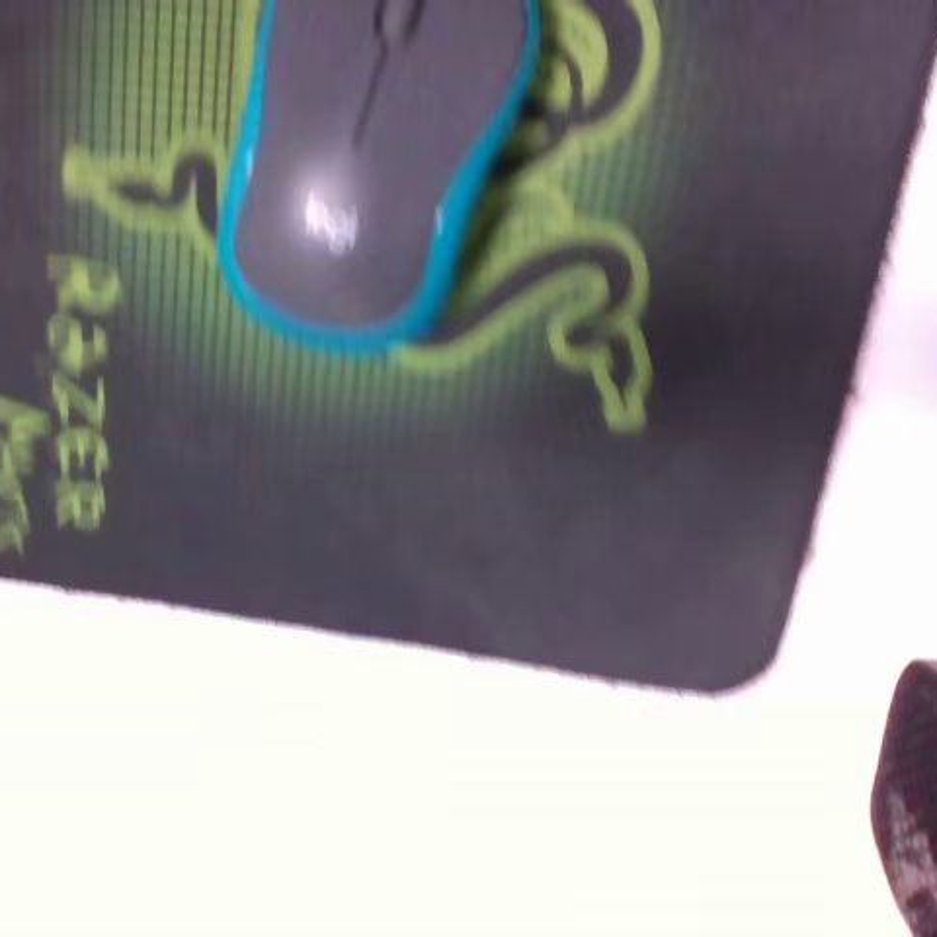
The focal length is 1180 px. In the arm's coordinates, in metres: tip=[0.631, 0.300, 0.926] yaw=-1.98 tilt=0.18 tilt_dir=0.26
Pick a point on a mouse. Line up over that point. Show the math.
Mouse: pixel (383, 102)
Spot straight below the gripper: (427, 412)
Gap right in the picture: about -0.010 m
Gap up in the picture: about 0.072 m
Picture right, in the arm's axes = (cos(yaw), sin(yaw)) = (cos(-1.98), sin(-1.98)) = (-0.398, -0.917)
Picture up, in the arm's axes = (-sin(yaw), cos(yaw)) = (0.917, -0.398)
Move = gap right * picture right + gap up * picture up = -0.010 * (-0.398, -0.917) + 0.072 * (0.917, -0.398) = (0.070, -0.019) m
New position = tip + move = (0.631, 0.300) + (0.070, -0.019) = (0.701, 0.281) m
Distance to move = sqrt(0.070^2 + (-0.019)^2) = 0.073 m
Already lined up (within 0.02 m)? 0.073 >= 0.02, so no
